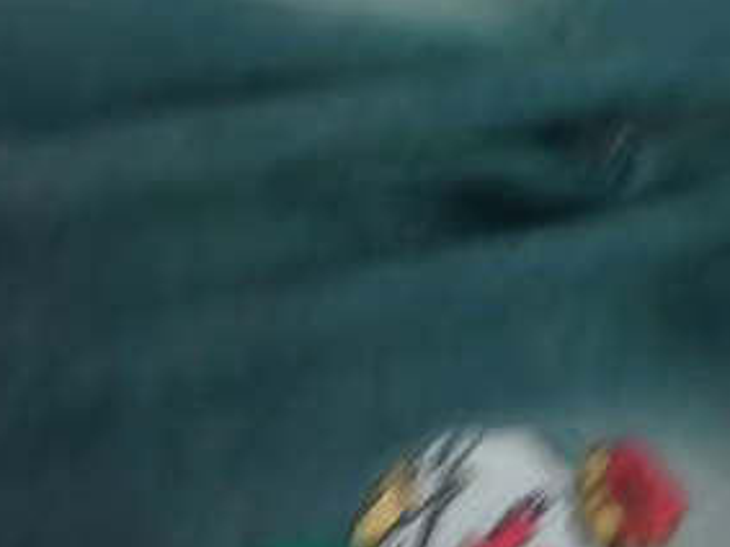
A straight line from the shorts seen at (349, 166) to the spot at (506, 512) would be 3.1 inches long.
A straight line from the spot at (612, 73) to the spot at (127, 76) would be 5.4 inches long.
A straight line from the spot at (135, 21) to the spot at (615, 197) would be 5.0 inches long.
